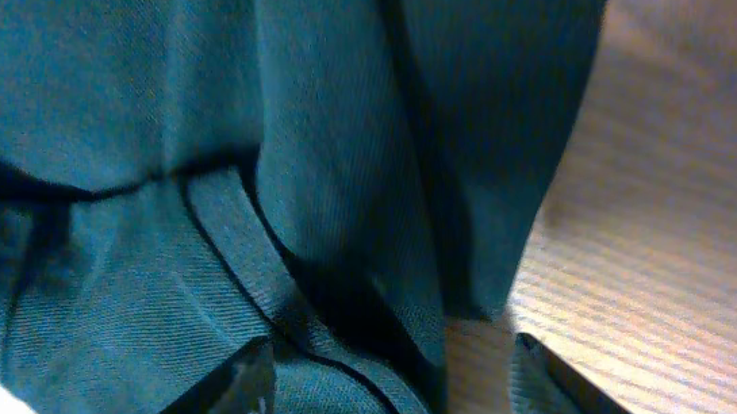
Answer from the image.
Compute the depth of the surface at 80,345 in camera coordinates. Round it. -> 5 inches from the camera.
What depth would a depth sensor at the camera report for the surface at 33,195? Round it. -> That's 5 inches.
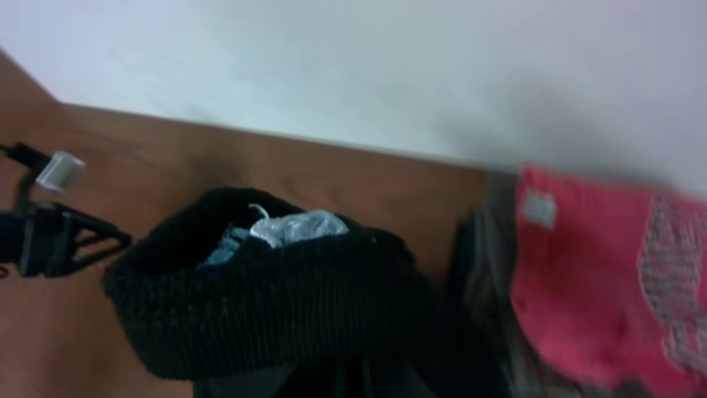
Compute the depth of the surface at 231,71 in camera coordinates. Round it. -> 24 inches from the camera.
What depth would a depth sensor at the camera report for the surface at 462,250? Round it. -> That's 20 inches.
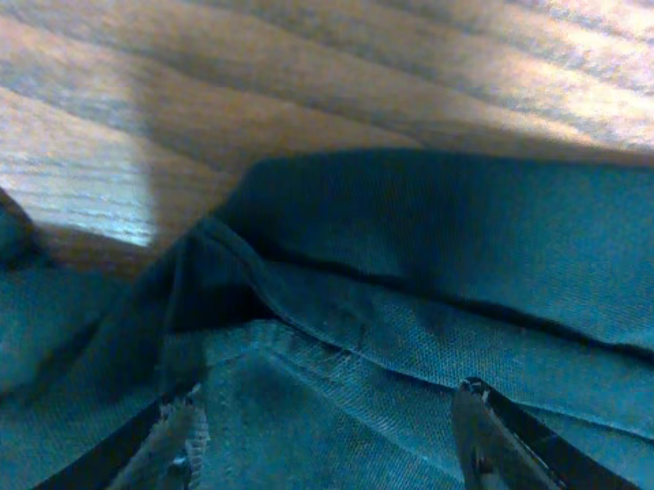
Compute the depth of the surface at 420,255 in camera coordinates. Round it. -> 5 inches from the camera.
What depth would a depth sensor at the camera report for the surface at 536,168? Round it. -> That's 5 inches.
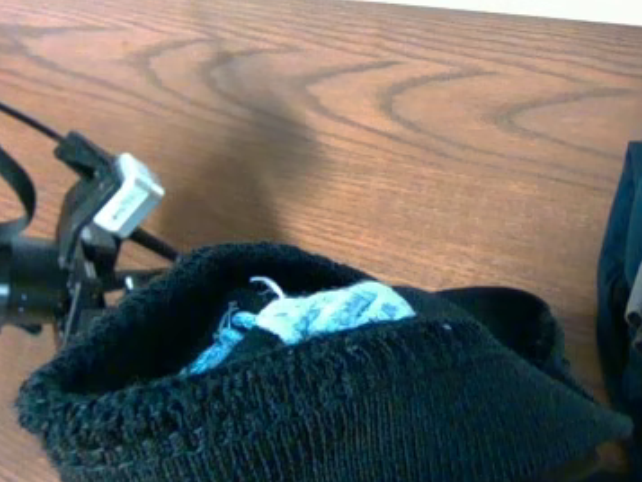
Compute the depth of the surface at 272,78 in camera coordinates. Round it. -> 23 inches from the camera.
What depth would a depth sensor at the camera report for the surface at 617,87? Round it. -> That's 18 inches.
